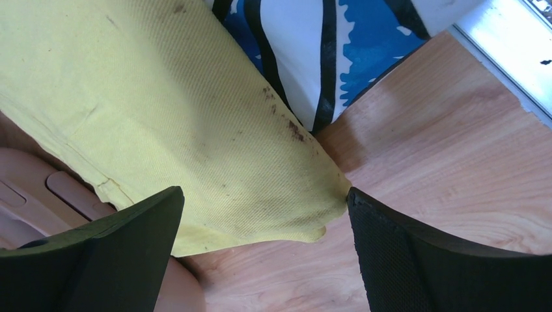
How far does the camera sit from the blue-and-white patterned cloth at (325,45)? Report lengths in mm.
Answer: 105 mm
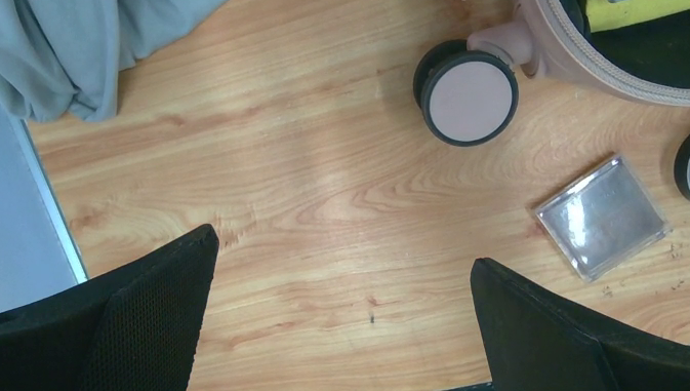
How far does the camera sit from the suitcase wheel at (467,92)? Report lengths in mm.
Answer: 248 mm
